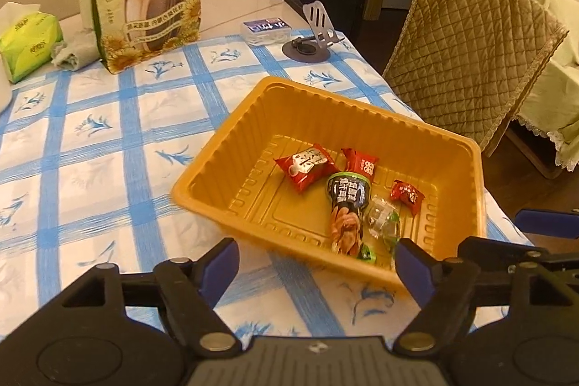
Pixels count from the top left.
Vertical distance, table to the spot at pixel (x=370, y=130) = 41 mm
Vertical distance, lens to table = 284 mm
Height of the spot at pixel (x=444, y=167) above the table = 27 mm
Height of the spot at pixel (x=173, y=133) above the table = 0 mm
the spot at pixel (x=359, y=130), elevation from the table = 36 mm
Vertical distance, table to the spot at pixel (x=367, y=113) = 59 mm
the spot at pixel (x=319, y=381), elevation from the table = 223 mm
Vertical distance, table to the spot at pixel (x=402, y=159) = 19 mm
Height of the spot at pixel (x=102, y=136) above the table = 0 mm
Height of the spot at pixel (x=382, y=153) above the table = 18 mm
